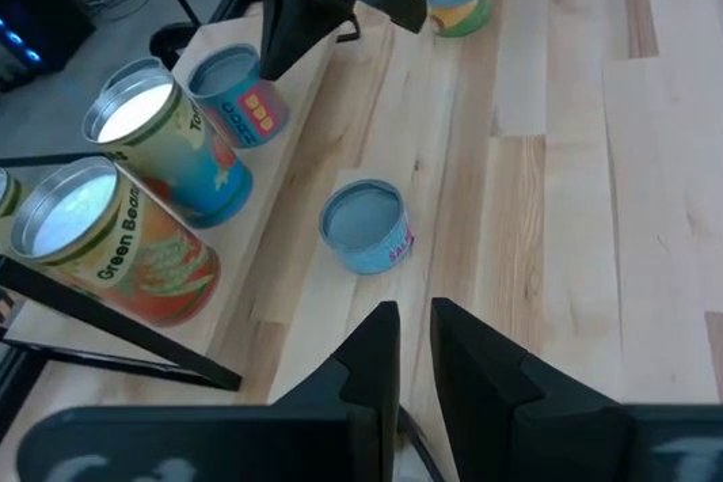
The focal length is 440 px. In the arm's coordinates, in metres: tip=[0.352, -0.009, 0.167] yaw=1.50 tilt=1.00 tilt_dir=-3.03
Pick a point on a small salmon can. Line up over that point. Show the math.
Small salmon can: pixel (239, 99)
Where the gripper would land: (475, 453)
Error right in the picture ≈ -0.142 m
Error up in the picture ≈ 0.246 m
Picture right, in the arm's axes = (cos(yaw), sin(yaw)) = (cos(1.50), sin(1.50)) = (0.071, 0.997)
Picture up, in the arm's axes = (-sin(yaw), cos(yaw)) = (-0.997, 0.071)
Move = error right × picture right + error up × picture up = -0.142 × (0.071, 0.997) + 0.246 × (-0.997, 0.071) = (-0.255, -0.124) m
Goal = tip + move = (0.352, -0.009) + (-0.255, -0.124) = (0.097, -0.133) m
Length of the move = √((-0.255)² + (-0.124)²) = 0.284 m
Lined up before moving (within 0.02 m)? 0.284 ≥ 0.02, so no
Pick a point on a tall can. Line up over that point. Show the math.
Tall can: pixel (148, 126)
Where the gripper would land: (475, 453)
Error right in the picture ≈ -0.163 m
Error up in the picture ≈ 0.167 m
Picture right, in the arm's axes = (cos(yaw), sin(yaw)) = (cos(1.50), sin(1.50)) = (0.071, 0.997)
Picture up, in the arm's axes = (-sin(yaw), cos(yaw)) = (-0.997, 0.071)
Move = error right × picture right + error up × picture up = -0.163 × (0.071, 0.997) + 0.167 × (-0.997, 0.071) = (-0.178, -0.151) m
Goal = tip + move = (0.352, -0.009) + (-0.178, -0.151) = (0.174, -0.160) m
Length of the move = √((-0.178)² + (-0.151)²) = 0.233 m
Lined up before moving (within 0.02 m)? 0.233 ≥ 0.02, so no
